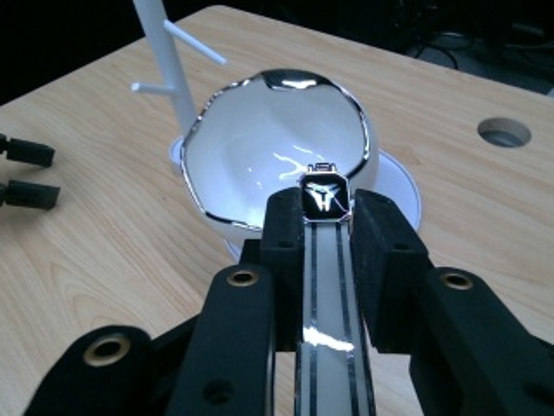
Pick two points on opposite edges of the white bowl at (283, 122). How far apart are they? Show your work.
True size ≈ 12.5 cm
Edge pixels: (189, 184), (362, 110)
Size in the image = √((362 - 189)² + (184 - 110)²) = 188 px
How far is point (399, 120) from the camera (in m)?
0.401
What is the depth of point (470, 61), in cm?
167.0
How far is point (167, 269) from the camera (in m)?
0.301
